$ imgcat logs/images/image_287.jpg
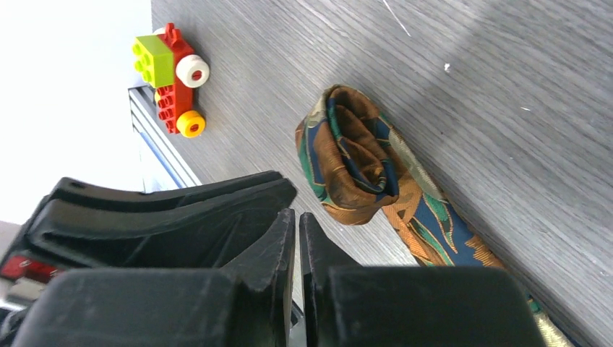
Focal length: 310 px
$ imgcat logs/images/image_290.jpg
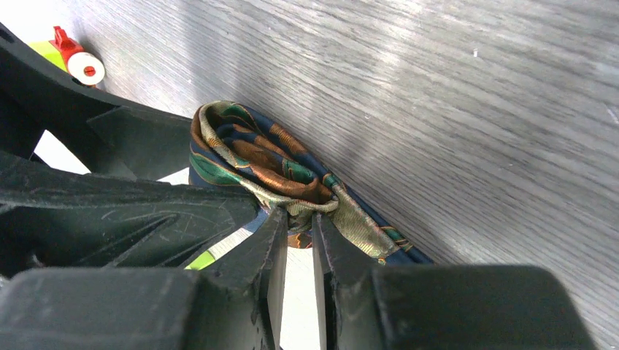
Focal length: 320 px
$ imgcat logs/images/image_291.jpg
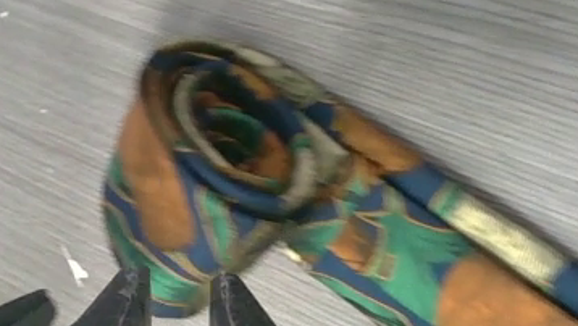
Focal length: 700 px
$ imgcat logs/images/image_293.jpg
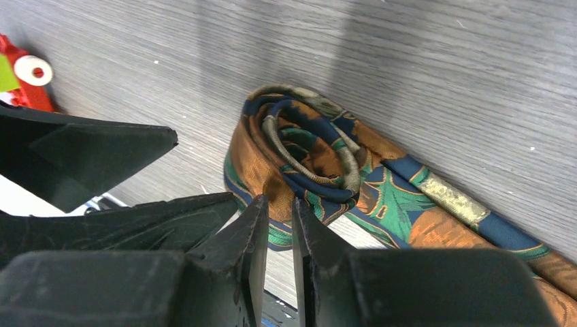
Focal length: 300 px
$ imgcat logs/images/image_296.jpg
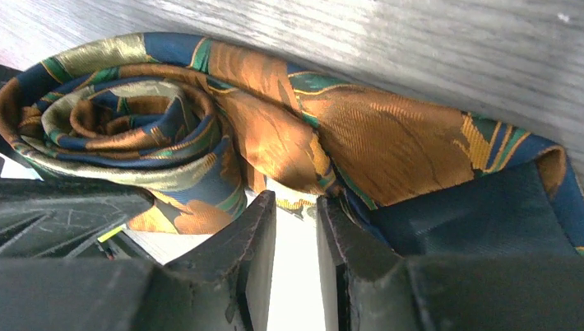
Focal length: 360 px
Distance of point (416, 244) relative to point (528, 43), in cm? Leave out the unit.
6.5
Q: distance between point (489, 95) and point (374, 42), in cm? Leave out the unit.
3.4
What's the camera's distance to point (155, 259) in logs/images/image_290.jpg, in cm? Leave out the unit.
13.2
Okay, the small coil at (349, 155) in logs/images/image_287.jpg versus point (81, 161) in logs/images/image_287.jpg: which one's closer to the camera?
small coil at (349, 155) in logs/images/image_287.jpg
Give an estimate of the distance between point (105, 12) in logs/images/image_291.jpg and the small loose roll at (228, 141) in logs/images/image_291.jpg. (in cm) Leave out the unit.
8.8
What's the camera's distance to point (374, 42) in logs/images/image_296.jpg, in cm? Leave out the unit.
10.1
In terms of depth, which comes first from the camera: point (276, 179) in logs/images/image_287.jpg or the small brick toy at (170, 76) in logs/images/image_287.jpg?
point (276, 179) in logs/images/image_287.jpg
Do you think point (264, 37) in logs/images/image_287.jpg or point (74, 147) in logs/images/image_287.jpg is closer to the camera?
point (264, 37) in logs/images/image_287.jpg
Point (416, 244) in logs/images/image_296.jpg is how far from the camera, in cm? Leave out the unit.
11.3
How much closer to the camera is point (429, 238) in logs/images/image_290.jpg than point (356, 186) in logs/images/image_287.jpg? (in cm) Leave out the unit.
2.6
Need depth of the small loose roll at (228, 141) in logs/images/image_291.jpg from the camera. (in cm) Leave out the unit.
22.7
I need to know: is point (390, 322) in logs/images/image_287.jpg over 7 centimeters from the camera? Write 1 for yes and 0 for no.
0
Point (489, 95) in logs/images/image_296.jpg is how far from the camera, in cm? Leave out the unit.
8.9
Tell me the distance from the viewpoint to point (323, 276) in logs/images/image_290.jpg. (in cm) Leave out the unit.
7.7
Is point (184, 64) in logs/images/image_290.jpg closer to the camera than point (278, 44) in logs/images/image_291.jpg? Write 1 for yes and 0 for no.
1
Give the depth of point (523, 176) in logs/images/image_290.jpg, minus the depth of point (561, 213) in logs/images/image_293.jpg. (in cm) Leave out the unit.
-5.1
